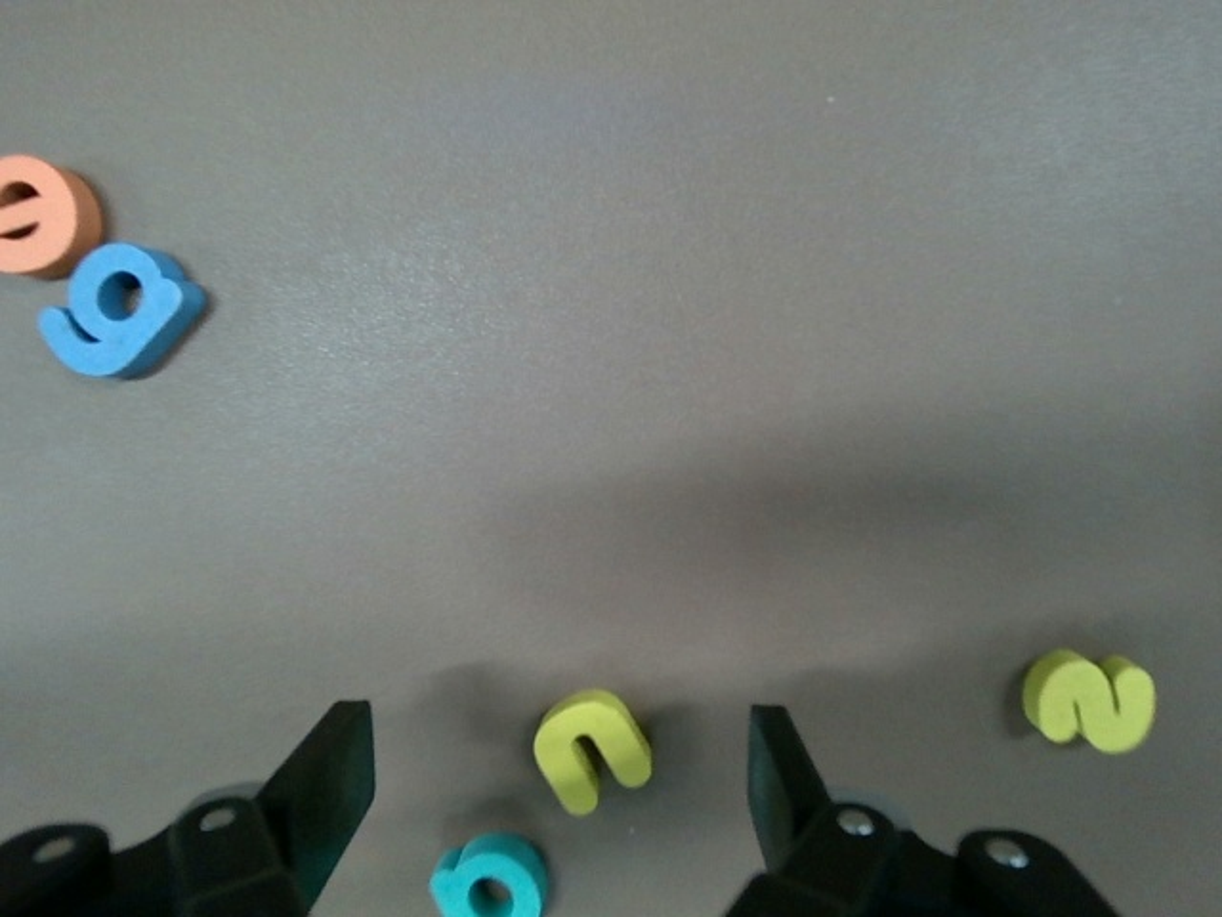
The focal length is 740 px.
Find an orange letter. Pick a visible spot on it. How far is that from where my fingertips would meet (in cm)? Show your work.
Where the fingertips would meet: pixel (567, 730), depth ≈ 16.4 cm
Orange letter: pixel (48, 205), depth ≈ 16.8 cm
Forward = object depth - fingertip depth = 16.8 - 16.4 = 0.4 cm
Right of the fingertips ≈ -11.9 cm
Down from the fingertips ≈ -11.8 cm
Straight-line distance = √(forward² + right² + down²) = √(0.4² + (-11.9)² + (-11.8)²) = 16.8 cm
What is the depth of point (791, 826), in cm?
11.6
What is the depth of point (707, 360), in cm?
17.0
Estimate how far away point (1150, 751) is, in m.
0.170
